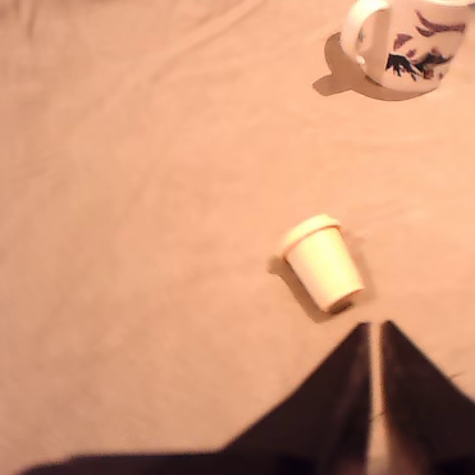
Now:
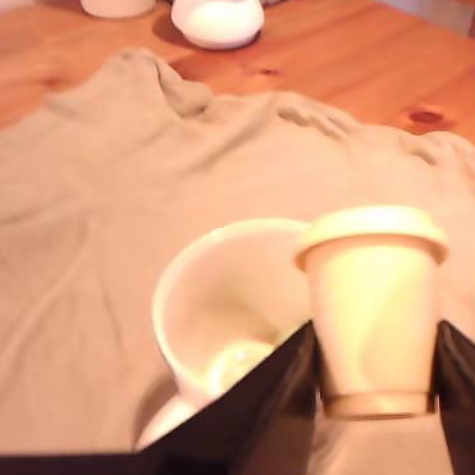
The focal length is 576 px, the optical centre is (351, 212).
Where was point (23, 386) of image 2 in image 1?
[268, 10]
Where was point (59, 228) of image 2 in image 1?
out of view
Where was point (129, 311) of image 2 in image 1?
out of view
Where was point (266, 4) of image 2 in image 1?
out of view
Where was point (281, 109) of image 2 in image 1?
out of view
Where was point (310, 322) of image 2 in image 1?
moved
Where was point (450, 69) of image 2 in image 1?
out of view
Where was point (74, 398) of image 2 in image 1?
[294, 23]
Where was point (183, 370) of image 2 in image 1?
out of view
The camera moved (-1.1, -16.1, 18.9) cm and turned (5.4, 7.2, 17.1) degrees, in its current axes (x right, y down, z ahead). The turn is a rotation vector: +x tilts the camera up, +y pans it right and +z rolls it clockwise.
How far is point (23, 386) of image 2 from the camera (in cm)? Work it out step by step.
In image 1: (268, 10)
Lens distortion: small
With the camera's turn undone = (268, 10) rotated by (-5.4, -7.2, -17.1) degrees = (148, 107)
Parallax in y = 107 − 386 = -279 px
Pixels from centre = 107 − 212 = -105 px
Depth = (focal length × move down − pixels from centre × move ahead) ÷ parallax = (576 × (-16.1) − (-105) × 18.9) ÷ (-279) = (-9273.6 − (-1984.5)) ÷ (-279) = -7289.1 ÷ (-279) = 26.1 cm
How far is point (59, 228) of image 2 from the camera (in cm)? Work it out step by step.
In image 1: out of view, so can't triangulate
Depth ≈ 33.2 cm
